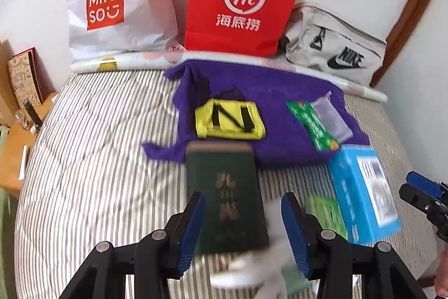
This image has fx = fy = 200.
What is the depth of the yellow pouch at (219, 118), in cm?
29.9
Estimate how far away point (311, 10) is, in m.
0.379
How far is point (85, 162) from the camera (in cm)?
22.3
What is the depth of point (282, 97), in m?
0.390
